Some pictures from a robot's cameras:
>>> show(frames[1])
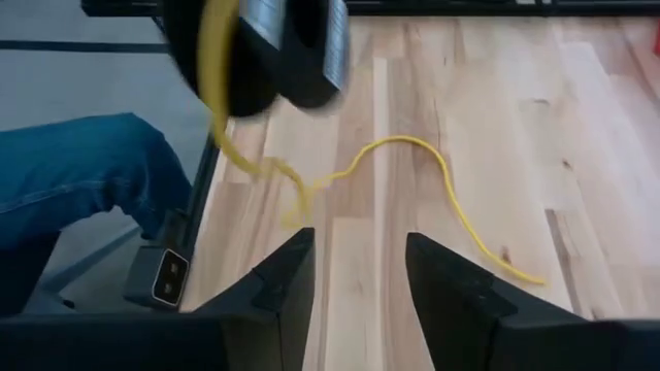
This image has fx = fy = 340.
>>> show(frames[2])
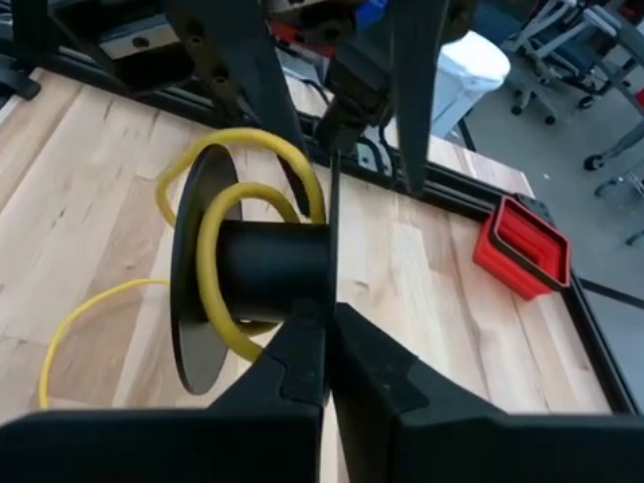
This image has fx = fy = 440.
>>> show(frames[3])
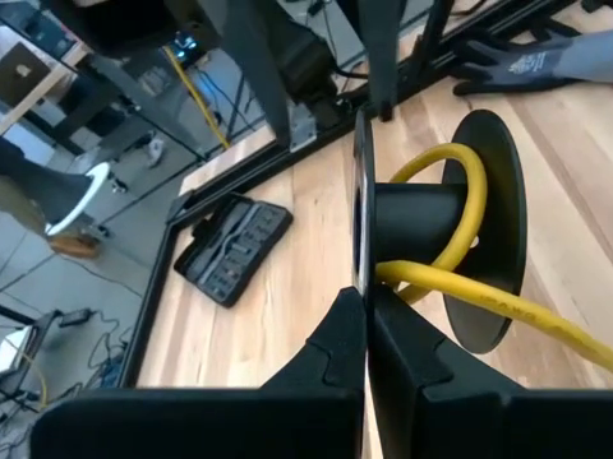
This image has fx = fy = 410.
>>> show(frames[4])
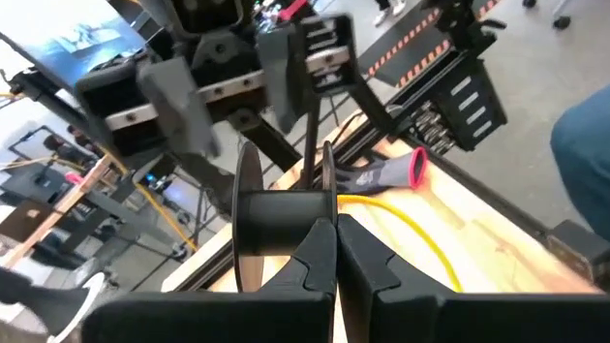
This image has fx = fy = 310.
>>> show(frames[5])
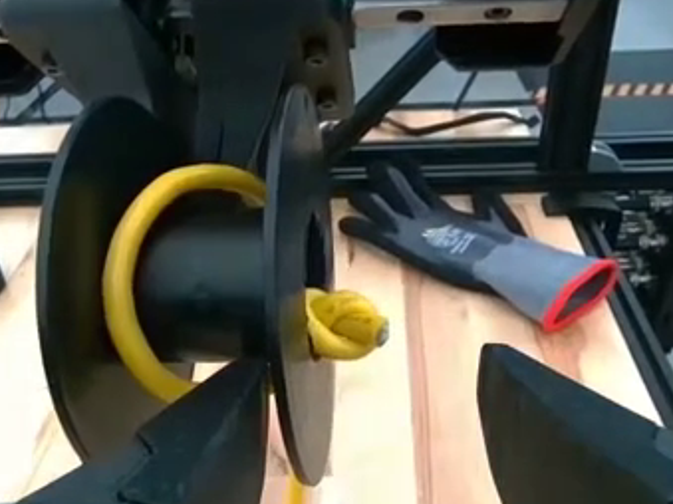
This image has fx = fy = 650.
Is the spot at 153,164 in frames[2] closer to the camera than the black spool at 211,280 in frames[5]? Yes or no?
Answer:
no
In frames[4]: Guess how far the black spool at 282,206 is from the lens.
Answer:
about 0.124 m
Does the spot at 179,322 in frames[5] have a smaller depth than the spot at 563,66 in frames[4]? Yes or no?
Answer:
yes
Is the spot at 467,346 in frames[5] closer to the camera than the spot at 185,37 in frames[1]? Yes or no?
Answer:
no
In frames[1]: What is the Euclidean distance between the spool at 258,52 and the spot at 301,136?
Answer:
about 0.318 m
